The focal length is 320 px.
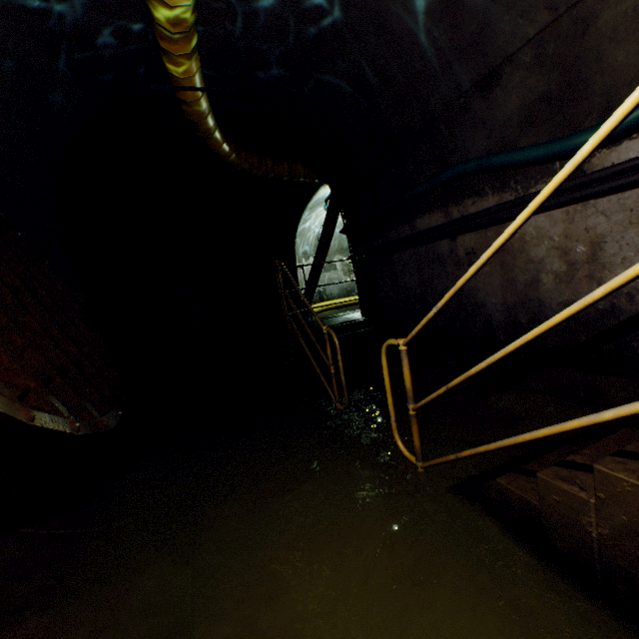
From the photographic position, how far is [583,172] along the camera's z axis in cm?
230

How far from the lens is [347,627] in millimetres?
1619

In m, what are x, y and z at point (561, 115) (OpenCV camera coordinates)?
(1.77, -1.49, 2.33)

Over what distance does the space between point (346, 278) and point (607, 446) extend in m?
15.1

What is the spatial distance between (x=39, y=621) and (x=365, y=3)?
5177 mm

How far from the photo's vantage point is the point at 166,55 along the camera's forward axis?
342 cm

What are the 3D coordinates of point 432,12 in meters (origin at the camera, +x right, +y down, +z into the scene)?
(0.98, -2.65, 2.76)

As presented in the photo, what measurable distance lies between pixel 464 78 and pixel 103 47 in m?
3.86

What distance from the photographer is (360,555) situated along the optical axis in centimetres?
203

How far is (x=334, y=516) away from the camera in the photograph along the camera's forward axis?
7.88 feet

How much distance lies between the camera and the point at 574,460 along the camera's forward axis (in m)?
1.58

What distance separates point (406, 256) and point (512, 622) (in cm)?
368

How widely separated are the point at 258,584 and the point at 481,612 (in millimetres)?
1244

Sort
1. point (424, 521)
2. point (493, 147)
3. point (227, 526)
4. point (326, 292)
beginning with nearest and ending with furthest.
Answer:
point (424, 521)
point (227, 526)
point (493, 147)
point (326, 292)

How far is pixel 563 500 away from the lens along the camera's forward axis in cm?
144

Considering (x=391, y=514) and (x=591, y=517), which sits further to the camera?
(x=391, y=514)

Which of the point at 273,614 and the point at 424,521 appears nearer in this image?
the point at 273,614

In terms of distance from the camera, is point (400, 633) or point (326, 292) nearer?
point (400, 633)

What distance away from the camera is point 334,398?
3.93m

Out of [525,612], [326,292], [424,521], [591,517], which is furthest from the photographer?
[326,292]

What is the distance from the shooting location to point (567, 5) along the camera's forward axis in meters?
2.10

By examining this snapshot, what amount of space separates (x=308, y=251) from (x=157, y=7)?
12239 mm

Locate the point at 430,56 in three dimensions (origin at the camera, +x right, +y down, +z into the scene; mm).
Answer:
(1049, -2478, 3010)
